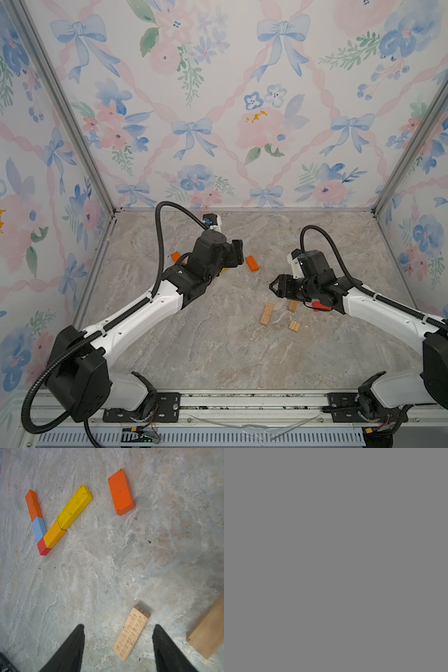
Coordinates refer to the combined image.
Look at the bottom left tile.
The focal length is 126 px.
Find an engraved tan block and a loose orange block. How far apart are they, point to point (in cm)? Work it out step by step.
Engraved tan block: at (131, 634), depth: about 18.0 cm
Loose orange block: at (121, 492), depth: about 19.6 cm
Gap in the image plane: about 19.8 cm
Depth gap = 19.6 - 18.0 = 1.6 cm
Distance = sqrt(gap in the image plane^2 + depth gap^2) = sqrt(19.8^2 + 1.6^2) = 19.9 cm
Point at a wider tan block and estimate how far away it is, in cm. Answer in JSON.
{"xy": [222, 621], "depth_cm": 13.2}
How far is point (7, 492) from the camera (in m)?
0.45
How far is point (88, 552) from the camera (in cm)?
24.6
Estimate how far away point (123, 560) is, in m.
0.21
